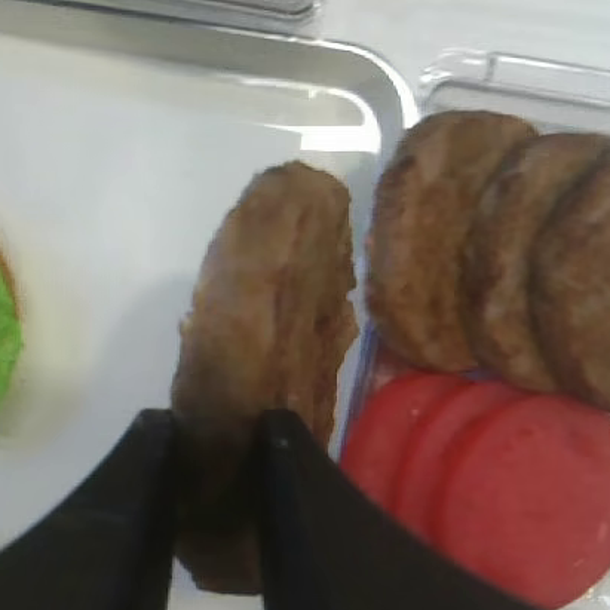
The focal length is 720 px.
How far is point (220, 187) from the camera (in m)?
0.302
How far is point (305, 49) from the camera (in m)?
0.272
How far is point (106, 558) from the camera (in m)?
0.072
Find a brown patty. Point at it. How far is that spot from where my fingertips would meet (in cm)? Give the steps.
Where the fingertips would meet: pixel (218, 464), depth ≈ 12.2 cm
Brown patty: pixel (443, 166), depth ≈ 22.7 cm
Forward = object depth - fingertip depth = 22.7 - 12.2 = 10.5 cm
Right of the fingertips ≈ 7.0 cm
Down from the fingertips ≈ -7.2 cm
Distance = √(forward² + right² + down²) = √(10.5² + 7.0² + (-7.2)²) = 14.5 cm
